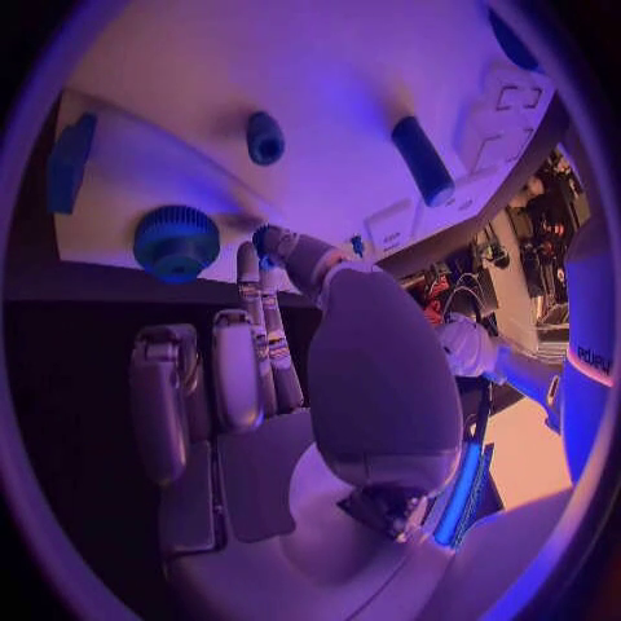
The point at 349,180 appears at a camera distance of 4.0 inches.
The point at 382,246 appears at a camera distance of 8.9 inches.
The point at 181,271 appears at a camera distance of 4.0 inches.
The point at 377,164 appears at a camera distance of 3.6 inches.
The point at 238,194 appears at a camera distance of 3.5 inches.
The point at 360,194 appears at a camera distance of 4.8 inches.
